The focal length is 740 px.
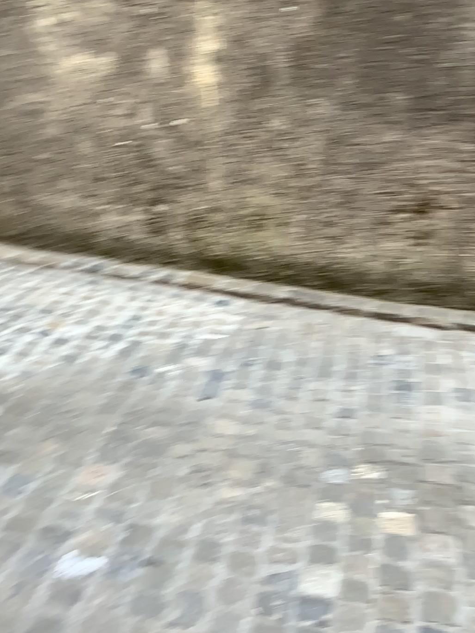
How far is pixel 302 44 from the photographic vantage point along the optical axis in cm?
330

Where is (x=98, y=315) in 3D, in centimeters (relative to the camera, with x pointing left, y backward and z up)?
(63, -335, 0)

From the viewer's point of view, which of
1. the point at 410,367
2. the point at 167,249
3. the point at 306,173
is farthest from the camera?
the point at 167,249

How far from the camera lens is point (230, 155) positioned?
11.7ft

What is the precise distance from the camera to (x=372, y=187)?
3.37m

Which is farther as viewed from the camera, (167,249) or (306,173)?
(167,249)

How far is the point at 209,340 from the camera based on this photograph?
3132mm

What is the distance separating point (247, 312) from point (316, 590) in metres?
1.71

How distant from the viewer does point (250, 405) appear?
2.64m

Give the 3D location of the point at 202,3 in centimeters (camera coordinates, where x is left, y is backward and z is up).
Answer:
(17, -341, 148)

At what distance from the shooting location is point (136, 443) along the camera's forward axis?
7.92ft

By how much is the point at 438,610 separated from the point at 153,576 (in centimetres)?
69

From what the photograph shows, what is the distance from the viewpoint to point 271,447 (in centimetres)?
241

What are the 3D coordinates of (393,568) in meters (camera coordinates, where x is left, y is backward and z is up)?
(-0.39, -1.91, -0.64)

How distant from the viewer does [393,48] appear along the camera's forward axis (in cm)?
317

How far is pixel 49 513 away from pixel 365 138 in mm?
2139

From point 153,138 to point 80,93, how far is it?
468 mm

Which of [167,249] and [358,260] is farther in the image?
[167,249]

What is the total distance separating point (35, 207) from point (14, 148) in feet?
1.11

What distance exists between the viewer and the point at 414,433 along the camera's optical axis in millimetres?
2484

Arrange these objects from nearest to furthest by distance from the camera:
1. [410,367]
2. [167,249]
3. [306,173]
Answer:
[410,367]
[306,173]
[167,249]

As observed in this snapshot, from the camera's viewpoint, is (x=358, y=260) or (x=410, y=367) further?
(x=358, y=260)

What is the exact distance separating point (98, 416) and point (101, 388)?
0.64 feet
